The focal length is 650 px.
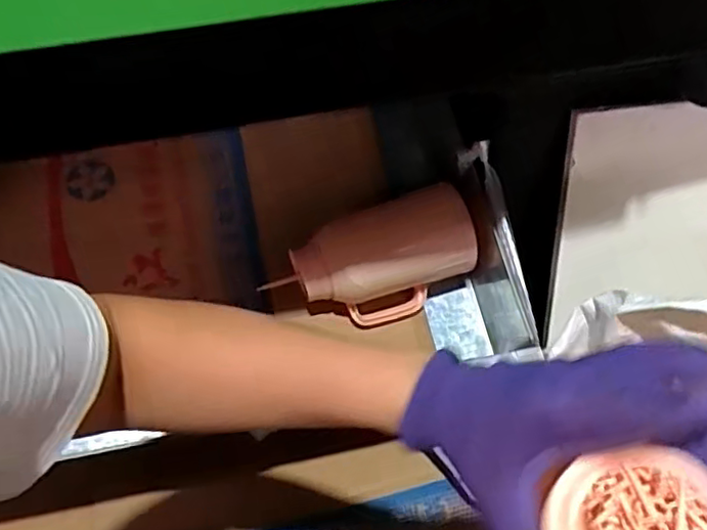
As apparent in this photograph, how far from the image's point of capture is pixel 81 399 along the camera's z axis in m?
0.352

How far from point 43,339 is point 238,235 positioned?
710 mm

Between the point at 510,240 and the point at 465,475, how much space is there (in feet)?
1.787

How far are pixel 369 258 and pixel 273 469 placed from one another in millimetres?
350

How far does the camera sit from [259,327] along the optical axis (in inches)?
16.15

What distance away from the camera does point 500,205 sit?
2.896ft

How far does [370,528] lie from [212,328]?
0.596 m

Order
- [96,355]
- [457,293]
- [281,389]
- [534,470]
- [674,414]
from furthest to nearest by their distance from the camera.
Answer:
[457,293] > [281,389] > [96,355] > [534,470] > [674,414]

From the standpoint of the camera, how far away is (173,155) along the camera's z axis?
40.97 inches

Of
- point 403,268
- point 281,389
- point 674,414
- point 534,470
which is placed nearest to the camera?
point 674,414

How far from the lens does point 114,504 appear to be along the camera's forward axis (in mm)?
942

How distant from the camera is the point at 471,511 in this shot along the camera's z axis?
2.886 feet

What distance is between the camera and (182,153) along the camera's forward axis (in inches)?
41.17

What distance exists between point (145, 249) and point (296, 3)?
636mm

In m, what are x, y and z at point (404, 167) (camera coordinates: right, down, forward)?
(0.106, -0.203, 1.355)

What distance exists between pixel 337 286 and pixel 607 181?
38.9 cm

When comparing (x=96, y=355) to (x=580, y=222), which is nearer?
(x=96, y=355)

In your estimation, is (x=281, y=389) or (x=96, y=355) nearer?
(x=96, y=355)

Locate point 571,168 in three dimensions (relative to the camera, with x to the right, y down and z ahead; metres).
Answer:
(0.289, -0.129, 0.879)

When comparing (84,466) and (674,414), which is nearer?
(674,414)

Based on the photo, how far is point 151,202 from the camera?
3.321ft

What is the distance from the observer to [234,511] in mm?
933

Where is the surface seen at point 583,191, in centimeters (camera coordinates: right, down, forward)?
(31.1, -9.9, 89.4)
